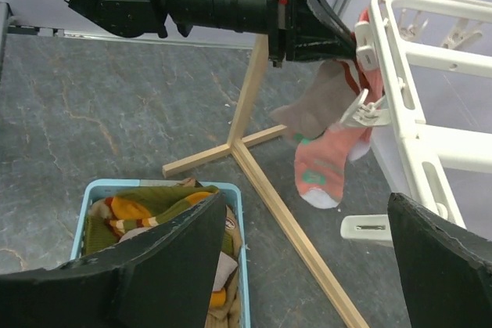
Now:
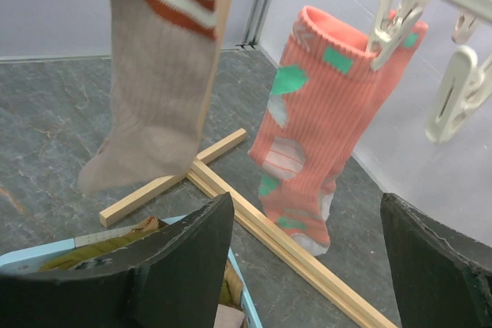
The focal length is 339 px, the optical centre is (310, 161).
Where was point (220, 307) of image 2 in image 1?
[221, 255]
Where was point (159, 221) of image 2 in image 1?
[196, 182]
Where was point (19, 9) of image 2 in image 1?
hidden
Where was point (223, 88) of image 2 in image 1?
[282, 85]
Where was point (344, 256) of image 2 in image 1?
[341, 248]
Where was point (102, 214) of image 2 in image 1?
[164, 167]
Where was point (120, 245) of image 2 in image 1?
[166, 192]
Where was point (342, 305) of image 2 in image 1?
[323, 285]
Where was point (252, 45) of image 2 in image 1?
hidden
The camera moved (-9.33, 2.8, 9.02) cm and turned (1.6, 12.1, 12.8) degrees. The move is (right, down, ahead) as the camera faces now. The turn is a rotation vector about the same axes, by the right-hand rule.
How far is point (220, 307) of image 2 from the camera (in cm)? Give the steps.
Match in image 1: (221, 255)
Lens distortion: small
With the camera's turn undone = (221, 255) rotated by (-1.6, -12.1, -12.8) degrees = (165, 300)
Shift in x = 165 − 220 = -55 px
Pixels from centre = 165 − 310 = -145 px
Depth = (focal length × move right − pixels from centre × move ahead) ÷ shift = (339 × (-9.33) − (-145) × 9.02) ÷ (-55) = (-3162.87 − (-1307.9)) ÷ (-55) = -1854.97 ÷ (-55) = 33.7 cm
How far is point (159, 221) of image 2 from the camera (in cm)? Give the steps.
Match in image 1: (196, 182)
Lens distortion: small
With the camera's turn undone = (196, 182) rotated by (-1.6, -12.1, -12.8) degrees = (119, 230)
Shift in x = 119 − 159 = -40 px
Pixels from centre = 119 − 310 = -191 px
Depth = (focal length × move right − pixels from centre × move ahead) ÷ shift = (339 × (-9.33) − (-191) × 9.02) ÷ (-40) = (-3162.87 − (-1722.82)) ÷ (-40) = -1440.05 ÷ (-40) = 36.0 cm
